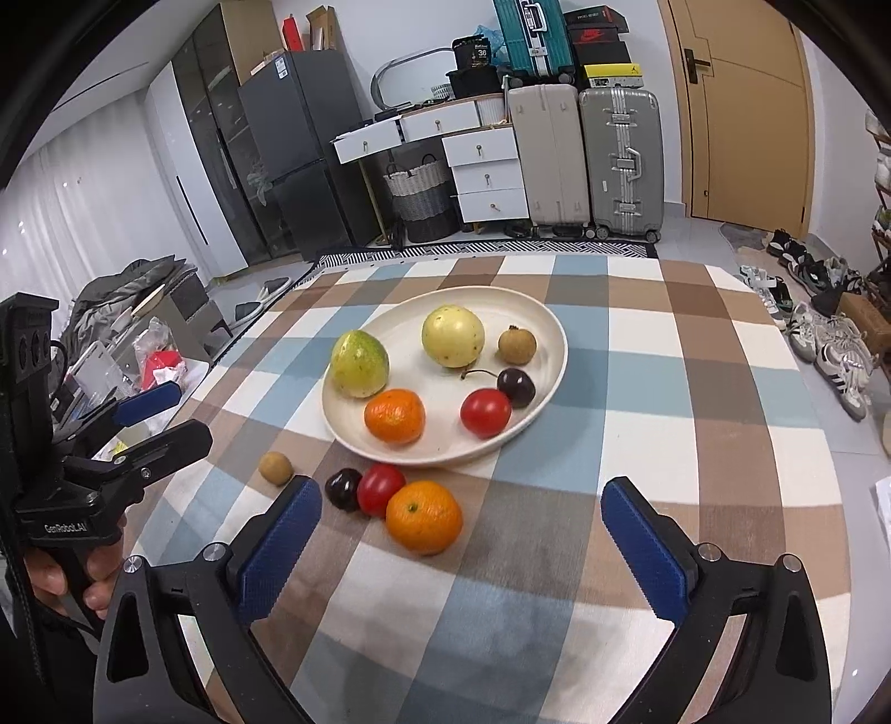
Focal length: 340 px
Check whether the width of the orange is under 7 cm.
Yes.

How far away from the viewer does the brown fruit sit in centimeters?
24.0

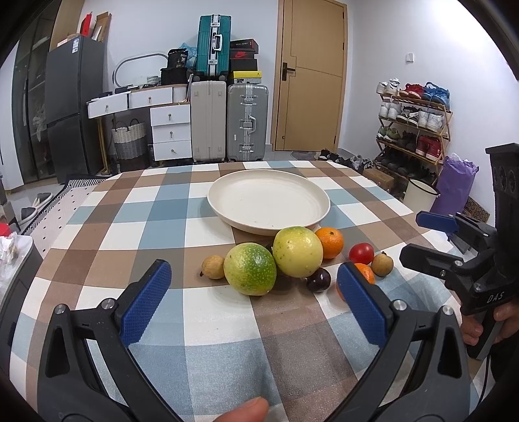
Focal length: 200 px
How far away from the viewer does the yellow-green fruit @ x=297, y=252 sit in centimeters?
18.9

